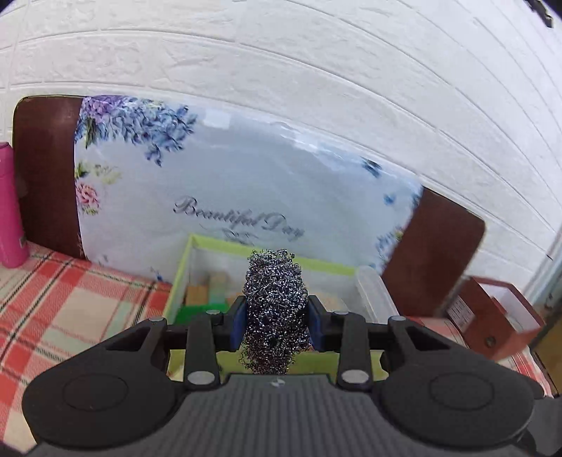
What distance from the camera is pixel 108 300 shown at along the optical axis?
0.295 meters

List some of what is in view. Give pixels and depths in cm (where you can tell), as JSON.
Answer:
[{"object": "brown box", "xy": [491, 316], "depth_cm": 36.9}, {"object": "pink bottle", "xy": [10, 207]}, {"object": "steel wool scourer", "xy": [273, 298], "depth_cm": 13.7}, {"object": "open light-green box", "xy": [197, 246], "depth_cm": 33.9}]

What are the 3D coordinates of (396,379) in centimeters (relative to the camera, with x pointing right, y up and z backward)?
(3.1, -3.7, -5.5)

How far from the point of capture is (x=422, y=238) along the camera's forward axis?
1.226ft

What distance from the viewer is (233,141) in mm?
278

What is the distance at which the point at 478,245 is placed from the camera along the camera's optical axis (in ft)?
1.306

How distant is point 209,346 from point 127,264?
0.344 metres

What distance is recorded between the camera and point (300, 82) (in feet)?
0.883

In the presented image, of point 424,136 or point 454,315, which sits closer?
point 424,136

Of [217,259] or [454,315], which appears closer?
[217,259]

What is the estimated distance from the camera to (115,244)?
1.084 ft

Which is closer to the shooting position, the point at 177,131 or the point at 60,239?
the point at 177,131

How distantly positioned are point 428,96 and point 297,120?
0.194m

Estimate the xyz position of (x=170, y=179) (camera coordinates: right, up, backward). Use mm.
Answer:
(-128, 71, -290)

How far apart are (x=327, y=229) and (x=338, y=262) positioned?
0.198 feet

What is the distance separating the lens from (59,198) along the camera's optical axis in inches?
11.11

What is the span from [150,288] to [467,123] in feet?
1.790

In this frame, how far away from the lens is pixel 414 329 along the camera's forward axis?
0.084 m
